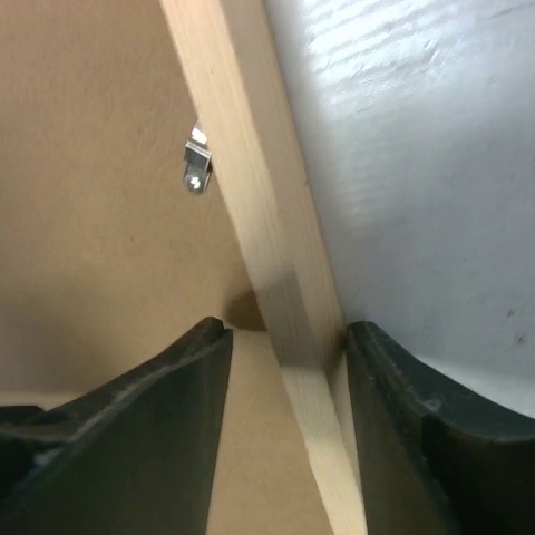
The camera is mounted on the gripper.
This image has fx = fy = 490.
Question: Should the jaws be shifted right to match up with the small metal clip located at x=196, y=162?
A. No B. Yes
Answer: A

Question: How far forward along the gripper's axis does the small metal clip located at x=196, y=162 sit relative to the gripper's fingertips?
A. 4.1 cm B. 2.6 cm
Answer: B

